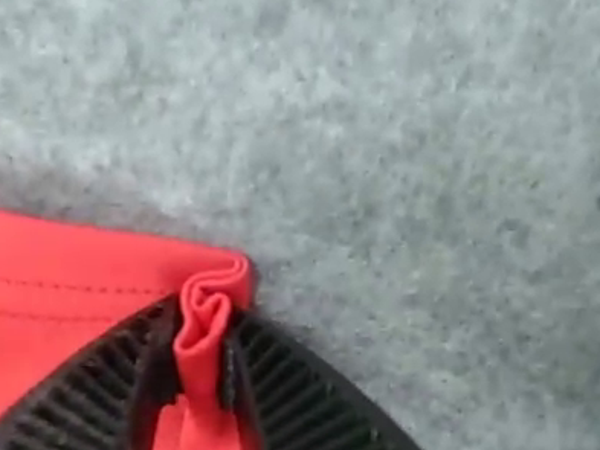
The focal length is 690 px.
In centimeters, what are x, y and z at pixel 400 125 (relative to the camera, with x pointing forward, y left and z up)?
(10.9, -1.5, 1.5)

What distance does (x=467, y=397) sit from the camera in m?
0.12

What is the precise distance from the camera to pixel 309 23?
103 mm

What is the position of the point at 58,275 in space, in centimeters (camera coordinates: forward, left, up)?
(11.5, 4.1, -0.9)

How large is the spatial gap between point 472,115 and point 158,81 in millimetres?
48

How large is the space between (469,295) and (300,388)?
1.32 inches

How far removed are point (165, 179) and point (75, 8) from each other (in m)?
0.03

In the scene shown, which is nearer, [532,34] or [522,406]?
[532,34]

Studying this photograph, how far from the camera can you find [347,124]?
10.8 centimetres

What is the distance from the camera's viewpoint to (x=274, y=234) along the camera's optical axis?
11.4 centimetres

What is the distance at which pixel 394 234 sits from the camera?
0.11 metres

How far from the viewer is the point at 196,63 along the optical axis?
0.10 m

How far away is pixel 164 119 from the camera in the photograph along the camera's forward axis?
107 mm

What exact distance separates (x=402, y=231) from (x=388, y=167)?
0.01 metres

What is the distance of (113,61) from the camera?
10.4 cm

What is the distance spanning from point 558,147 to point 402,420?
5.4cm

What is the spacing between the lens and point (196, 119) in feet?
0.35

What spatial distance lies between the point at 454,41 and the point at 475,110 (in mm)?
11

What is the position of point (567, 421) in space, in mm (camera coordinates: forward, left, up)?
(126, -46, -34)
